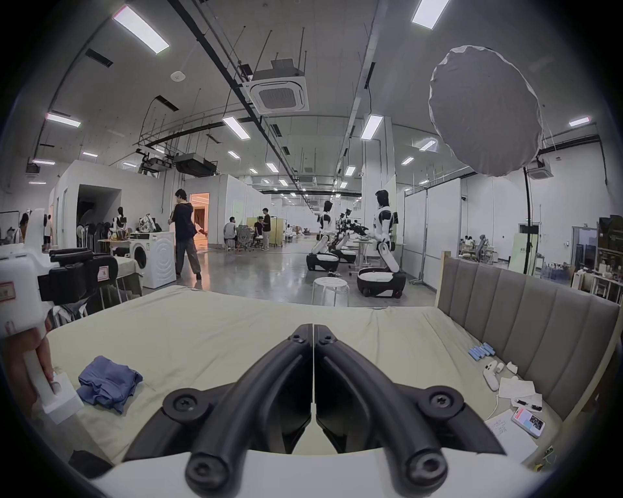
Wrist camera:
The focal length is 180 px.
Tell me how far it is between pixel [229, 235] and pixel [268, 116]. [feet] No need to be exact.

16 feet

What's the z-distance of pixel [282, 213] from the camera? [feet] No need to be exact.

26 feet

What depth does the camera see pixel [203, 211] at? [feet] No need to be exact.

23 feet

How far is pixel [282, 213] from pixel [405, 106]? [feet] No need to be exact.

21 feet

For this image, determine the depth of pixel [268, 116]. [feet] No need to be exact.

19 feet

